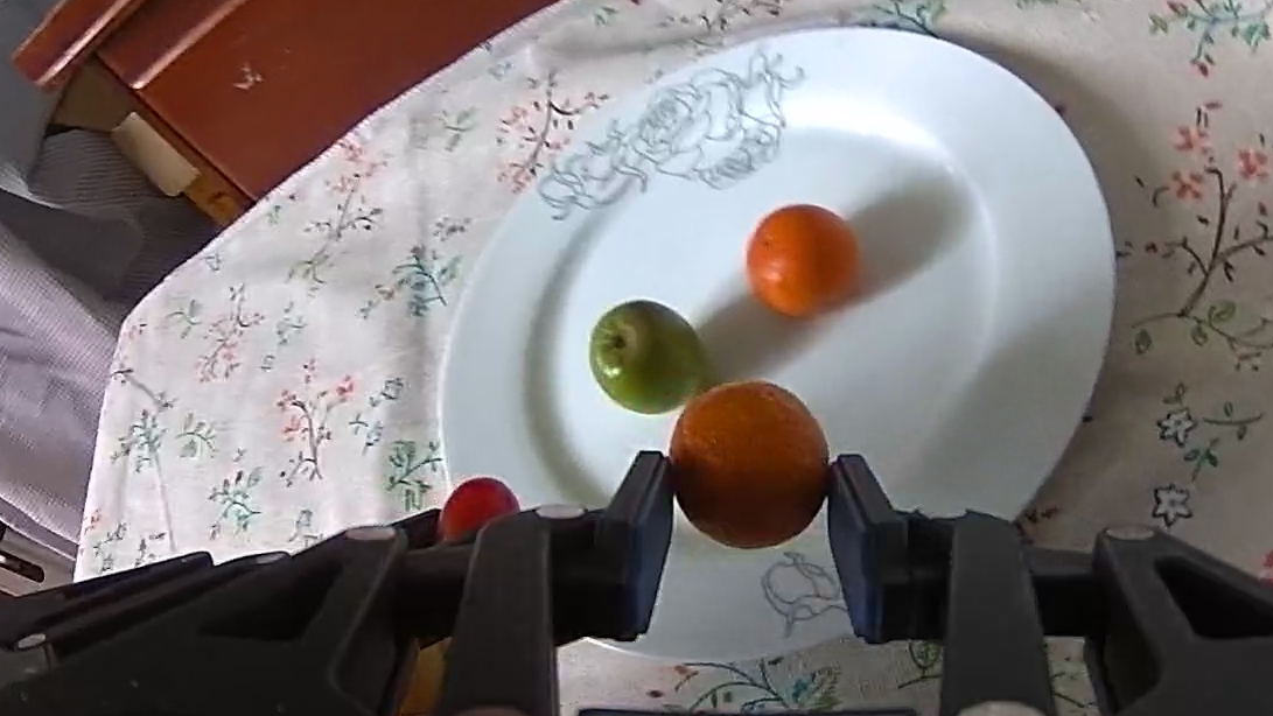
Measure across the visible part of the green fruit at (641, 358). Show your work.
True size: about 2.8 cm
Endpoints: (600, 386), (691, 326)
Size in the image = sqrt((691 - 600)^2 + (386 - 326)^2) = 109 px
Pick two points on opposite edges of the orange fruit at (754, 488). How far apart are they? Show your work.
True size: about 2.8 cm
Endpoints: (737, 383), (764, 548)
Size in the image = sqrt((764 - 737)^2 + (548 - 383)^2) = 167 px
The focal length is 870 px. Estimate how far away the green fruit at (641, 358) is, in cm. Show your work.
Depth = focal length * true size / size in the image = 870 * 2.8 / 109 = 22.3 cm
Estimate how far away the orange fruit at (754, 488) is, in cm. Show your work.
Depth = focal length * true size / size in the image = 870 * 2.8 / 167 = 14.6 cm
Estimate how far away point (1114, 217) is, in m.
0.219
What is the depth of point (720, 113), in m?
0.291
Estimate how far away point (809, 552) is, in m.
0.193
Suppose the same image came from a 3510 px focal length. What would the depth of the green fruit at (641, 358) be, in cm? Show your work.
Depth = focal length * true size / size in the image = 3510 * 2.8 / 109 = 90.2 cm
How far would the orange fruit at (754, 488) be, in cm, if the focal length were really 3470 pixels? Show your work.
Depth = focal length * true size / size in the image = 3470 * 2.8 / 167 = 58.2 cm
